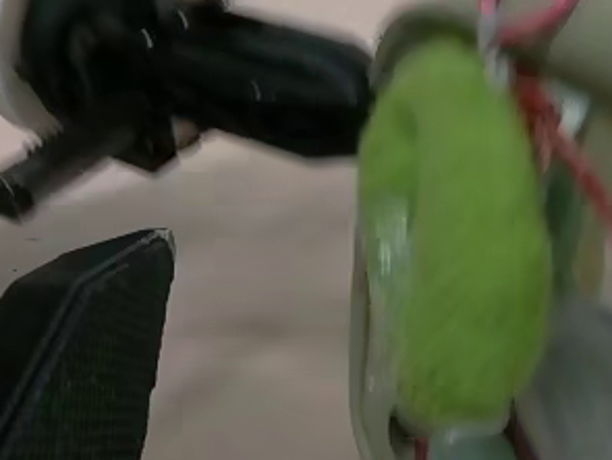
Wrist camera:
camera range to the point at (579,81) = 13.9 cm
the plush at (455,224) depth value = 13.2 cm
camera distance difference the point at (152,168) vs the point at (19,374) = 16.9 cm
est. distance the point at (579,81) to the plush at (455,224) = 3.5 cm
3D distance between the point at (19,374) and the point at (57,69) = 16.7 cm
the point at (231,42) camera distance = 21.2 cm
the point at (150,23) camera range = 21.1 cm
